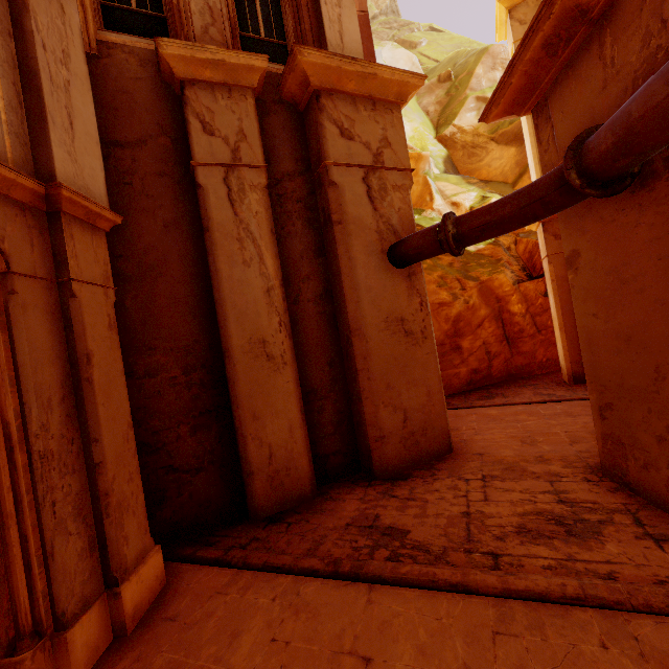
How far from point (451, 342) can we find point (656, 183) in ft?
29.0

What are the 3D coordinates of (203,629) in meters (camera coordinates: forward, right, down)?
(3.33, -1.31, 2.94)

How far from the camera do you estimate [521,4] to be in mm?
10445

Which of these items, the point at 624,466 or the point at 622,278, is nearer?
the point at 622,278

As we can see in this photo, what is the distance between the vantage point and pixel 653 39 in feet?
10.3

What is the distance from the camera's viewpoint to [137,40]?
5.55 metres

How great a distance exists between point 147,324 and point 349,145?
476 cm

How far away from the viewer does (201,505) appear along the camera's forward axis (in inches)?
209

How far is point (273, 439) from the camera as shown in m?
5.50

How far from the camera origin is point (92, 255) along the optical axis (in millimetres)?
3869

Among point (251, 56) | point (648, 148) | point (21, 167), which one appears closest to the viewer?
point (648, 148)

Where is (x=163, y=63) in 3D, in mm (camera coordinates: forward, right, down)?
(5254, -2684, -4261)

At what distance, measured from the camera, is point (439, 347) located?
38.7 ft

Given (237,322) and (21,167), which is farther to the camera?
(237,322)

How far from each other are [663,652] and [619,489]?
8.39 feet

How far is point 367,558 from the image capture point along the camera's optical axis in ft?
13.1

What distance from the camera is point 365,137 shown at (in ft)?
21.0

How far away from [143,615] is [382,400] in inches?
168

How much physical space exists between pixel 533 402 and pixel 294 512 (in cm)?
723

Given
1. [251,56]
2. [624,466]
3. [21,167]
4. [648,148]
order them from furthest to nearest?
[251,56]
[624,466]
[21,167]
[648,148]

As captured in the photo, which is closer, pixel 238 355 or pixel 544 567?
pixel 544 567

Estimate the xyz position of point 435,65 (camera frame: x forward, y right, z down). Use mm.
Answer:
(25938, 7822, -20872)

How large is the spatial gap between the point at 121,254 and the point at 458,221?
207 inches
